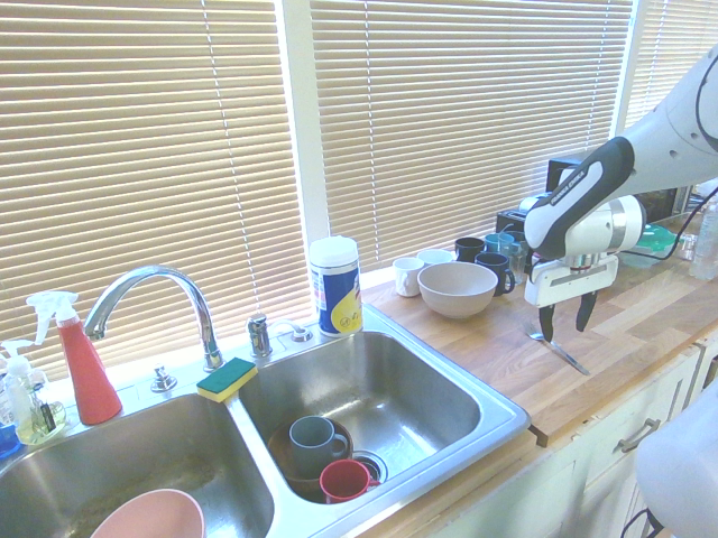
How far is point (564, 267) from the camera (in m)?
0.81
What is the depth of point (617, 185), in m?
0.54
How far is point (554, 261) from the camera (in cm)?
81.9
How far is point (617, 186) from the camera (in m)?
0.55
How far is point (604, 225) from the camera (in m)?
0.67
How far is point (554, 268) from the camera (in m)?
0.81
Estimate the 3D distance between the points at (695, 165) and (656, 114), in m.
0.07
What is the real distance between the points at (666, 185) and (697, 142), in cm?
7.2
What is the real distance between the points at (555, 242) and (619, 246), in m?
0.11
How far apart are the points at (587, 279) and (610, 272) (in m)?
0.06
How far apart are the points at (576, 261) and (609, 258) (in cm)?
9.0
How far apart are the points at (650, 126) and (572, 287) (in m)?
0.40
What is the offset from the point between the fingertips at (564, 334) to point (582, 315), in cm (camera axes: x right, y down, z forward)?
3.4, -4.0, -0.6
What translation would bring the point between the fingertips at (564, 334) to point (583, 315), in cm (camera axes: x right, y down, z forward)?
3.5, -4.0, -0.9
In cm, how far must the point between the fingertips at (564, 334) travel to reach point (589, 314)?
6.3
